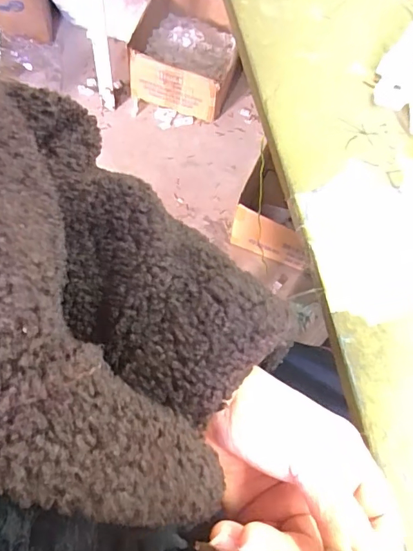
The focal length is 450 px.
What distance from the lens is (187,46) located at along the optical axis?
1.381 m

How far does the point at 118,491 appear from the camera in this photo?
148mm

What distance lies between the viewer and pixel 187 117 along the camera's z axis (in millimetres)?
1359

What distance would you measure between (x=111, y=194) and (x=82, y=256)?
0.036 metres

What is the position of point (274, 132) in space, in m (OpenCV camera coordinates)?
(0.055, -0.113, 0.362)

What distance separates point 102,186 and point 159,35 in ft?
4.518

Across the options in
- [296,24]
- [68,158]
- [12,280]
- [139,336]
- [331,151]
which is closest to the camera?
[12,280]

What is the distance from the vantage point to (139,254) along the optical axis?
0.750 ft

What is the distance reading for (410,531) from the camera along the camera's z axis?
0.781 ft

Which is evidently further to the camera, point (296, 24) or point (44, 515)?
point (296, 24)

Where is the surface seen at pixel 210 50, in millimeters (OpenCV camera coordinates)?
(14, -675, 1375)

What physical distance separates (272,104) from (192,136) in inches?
39.78

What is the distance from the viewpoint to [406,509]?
0.798 feet

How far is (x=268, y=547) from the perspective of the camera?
187mm

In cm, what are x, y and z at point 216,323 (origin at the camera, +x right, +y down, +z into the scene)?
(0.5, 2.3, 21.5)

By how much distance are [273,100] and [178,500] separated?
1.030ft

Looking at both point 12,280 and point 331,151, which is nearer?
point 12,280

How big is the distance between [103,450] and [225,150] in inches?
49.38

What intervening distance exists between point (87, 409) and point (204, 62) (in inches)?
55.18

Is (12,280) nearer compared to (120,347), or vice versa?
(12,280)

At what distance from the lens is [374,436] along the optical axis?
0.260 metres

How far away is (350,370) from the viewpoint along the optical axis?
0.911ft

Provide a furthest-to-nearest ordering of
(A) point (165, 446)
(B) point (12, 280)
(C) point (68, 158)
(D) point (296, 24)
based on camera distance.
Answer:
(D) point (296, 24) → (C) point (68, 158) → (A) point (165, 446) → (B) point (12, 280)
